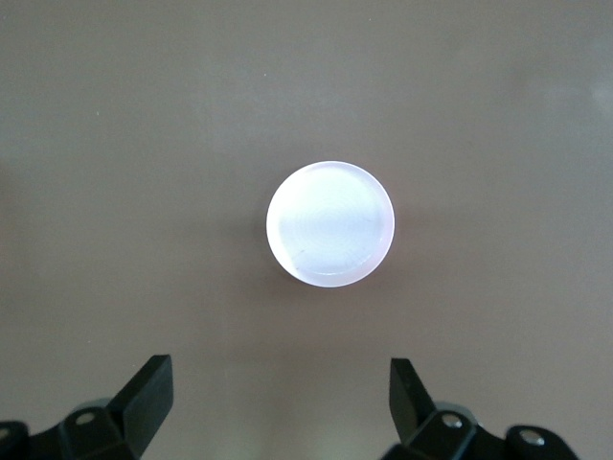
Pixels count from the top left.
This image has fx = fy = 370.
### Please report the distance between the lens and the spot at pixel 194,411. Measure in inches.
24.0

### hey which is further back, the spot at pixel 460,39 or the spot at pixel 65,407
spot at pixel 65,407

### distance from the spot at pixel 98,171 to the spot at pixel 534,53? Measure in inches.
25.3

### Camera distance of the spot at pixel 534,53? Measure in inches.
20.2

### Along the viewing direction, how far away is the spot at pixel 135,213? Measure in inches.
21.5

